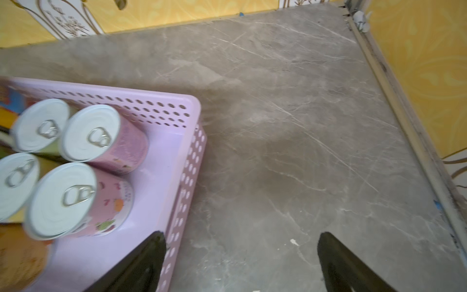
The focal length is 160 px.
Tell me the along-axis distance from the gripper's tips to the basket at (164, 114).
Approx. 0.162 m.

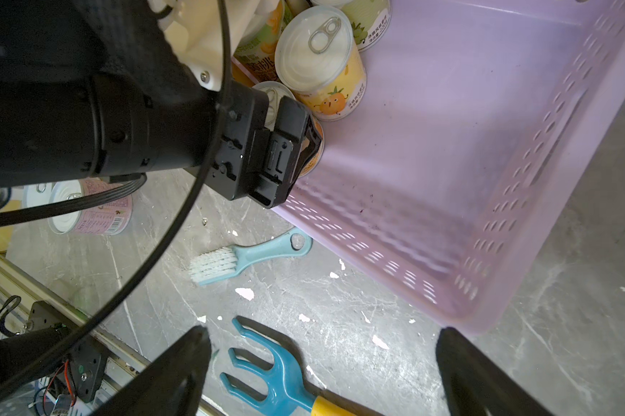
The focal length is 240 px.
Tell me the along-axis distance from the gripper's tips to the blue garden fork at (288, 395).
Approx. 0.072 m.

